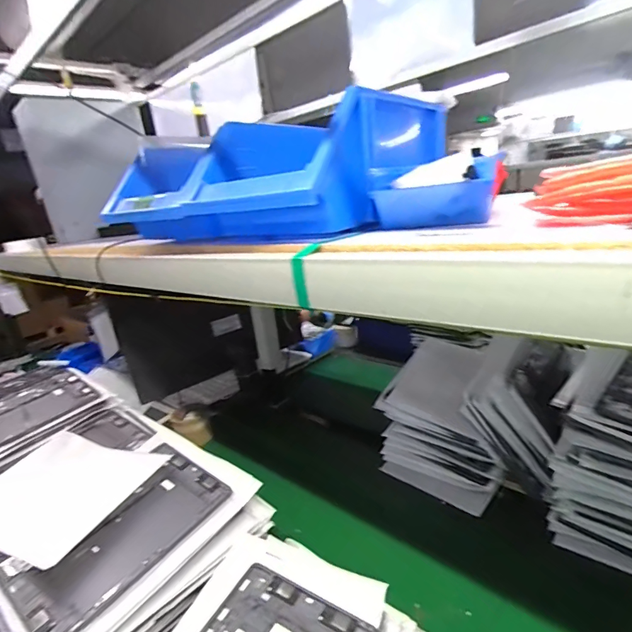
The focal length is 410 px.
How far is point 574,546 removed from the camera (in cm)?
55.1

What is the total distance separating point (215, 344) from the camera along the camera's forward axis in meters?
1.042

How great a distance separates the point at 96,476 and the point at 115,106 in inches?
64.17

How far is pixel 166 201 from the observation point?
530mm

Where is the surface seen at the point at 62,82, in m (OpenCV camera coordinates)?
(-0.824, -0.754, 1.358)

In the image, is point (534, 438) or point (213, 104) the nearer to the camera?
point (534, 438)

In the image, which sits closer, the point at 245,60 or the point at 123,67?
the point at 245,60

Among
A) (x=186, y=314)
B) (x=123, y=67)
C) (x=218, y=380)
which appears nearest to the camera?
(x=186, y=314)

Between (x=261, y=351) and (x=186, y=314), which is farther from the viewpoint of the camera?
(x=261, y=351)

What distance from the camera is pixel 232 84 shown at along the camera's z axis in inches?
52.49

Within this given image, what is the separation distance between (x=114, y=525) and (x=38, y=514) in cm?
14.9

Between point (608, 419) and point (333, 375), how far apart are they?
2.431ft

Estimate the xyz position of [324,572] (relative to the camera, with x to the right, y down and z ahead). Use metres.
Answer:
(0.010, 0.309, 0.479)

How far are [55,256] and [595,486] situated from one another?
106.2cm

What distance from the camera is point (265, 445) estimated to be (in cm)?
90.2

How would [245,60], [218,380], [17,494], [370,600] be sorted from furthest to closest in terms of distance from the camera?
[245,60]
[218,380]
[17,494]
[370,600]

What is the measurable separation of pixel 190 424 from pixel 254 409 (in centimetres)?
16.0

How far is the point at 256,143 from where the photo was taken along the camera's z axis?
22.19 inches

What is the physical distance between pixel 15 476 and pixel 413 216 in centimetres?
67.5

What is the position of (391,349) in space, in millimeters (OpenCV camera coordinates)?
(221, 99, 1189)

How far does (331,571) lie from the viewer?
18.97 inches

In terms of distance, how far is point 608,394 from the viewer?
1.611 ft

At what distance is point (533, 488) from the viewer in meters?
0.611
